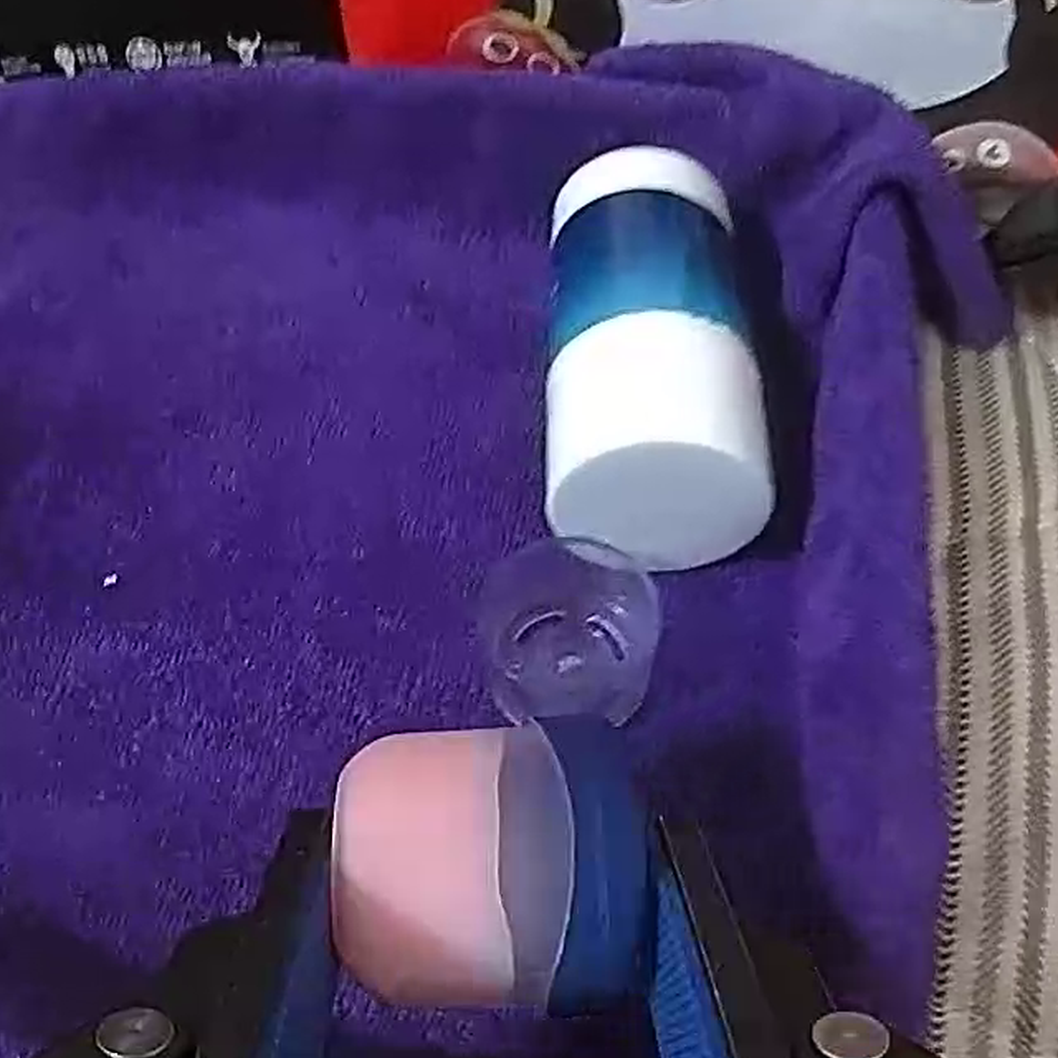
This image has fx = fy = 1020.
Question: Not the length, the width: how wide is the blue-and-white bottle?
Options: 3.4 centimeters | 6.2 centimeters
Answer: 3.4 centimeters

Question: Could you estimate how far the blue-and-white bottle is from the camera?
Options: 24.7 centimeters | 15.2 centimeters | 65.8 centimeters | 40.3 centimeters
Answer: 15.2 centimeters

